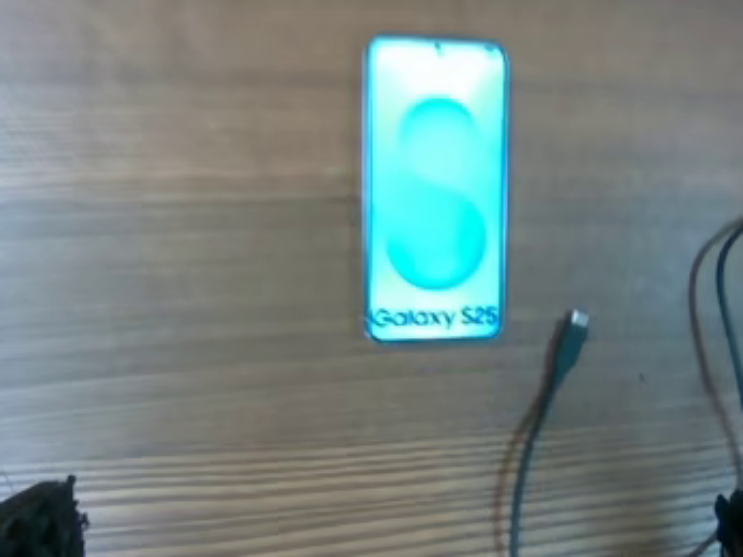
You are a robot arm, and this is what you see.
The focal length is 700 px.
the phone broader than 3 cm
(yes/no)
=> Yes
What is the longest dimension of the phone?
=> 14.5 cm
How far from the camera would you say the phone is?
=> 33.3 cm
